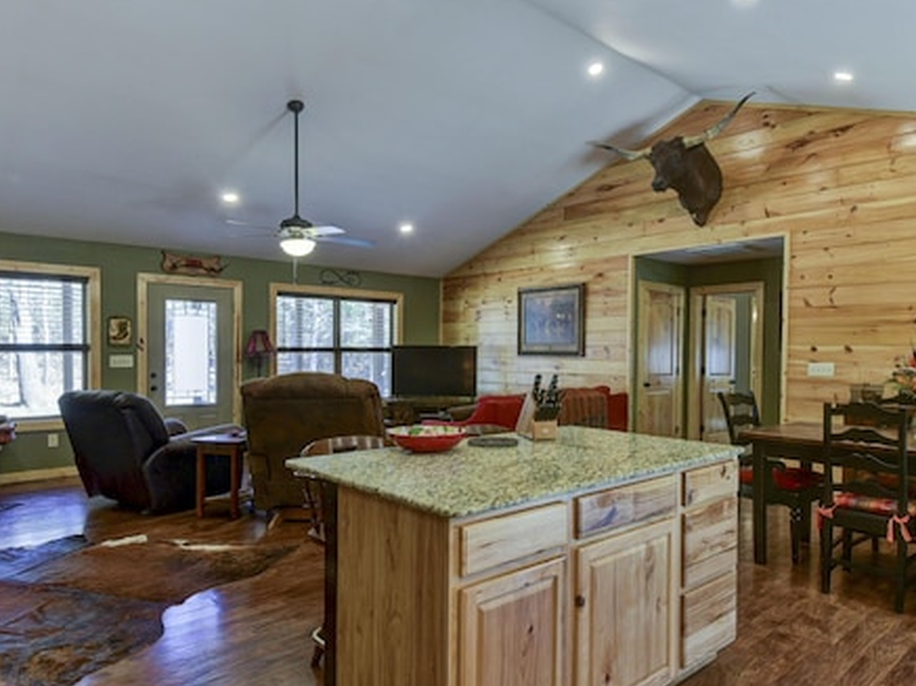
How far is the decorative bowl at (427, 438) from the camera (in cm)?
240.6
